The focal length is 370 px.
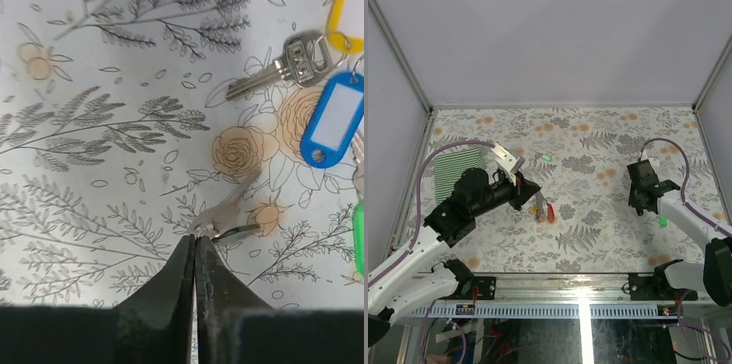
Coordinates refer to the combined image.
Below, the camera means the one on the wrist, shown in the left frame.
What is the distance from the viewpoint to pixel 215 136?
18.8cm

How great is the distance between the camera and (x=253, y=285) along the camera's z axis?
0.685ft

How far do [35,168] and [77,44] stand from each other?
0.07 meters

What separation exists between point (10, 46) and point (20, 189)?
2.71 inches

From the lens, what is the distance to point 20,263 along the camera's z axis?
0.20 meters

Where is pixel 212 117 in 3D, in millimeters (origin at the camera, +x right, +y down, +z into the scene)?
(15, -32, 186)

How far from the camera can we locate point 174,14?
6.88 inches

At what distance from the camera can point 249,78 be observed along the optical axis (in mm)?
180

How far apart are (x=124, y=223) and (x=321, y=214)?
0.11 m

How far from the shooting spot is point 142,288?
0.09 m

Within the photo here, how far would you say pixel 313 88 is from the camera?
18.3 cm

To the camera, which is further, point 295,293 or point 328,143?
point 295,293

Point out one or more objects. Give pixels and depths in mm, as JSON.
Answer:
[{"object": "bare silver key", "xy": [225, 214], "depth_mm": 198}]

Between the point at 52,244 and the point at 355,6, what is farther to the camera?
the point at 52,244

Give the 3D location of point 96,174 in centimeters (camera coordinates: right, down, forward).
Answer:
(-4.4, -0.3, 19.3)

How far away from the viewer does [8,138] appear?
189mm
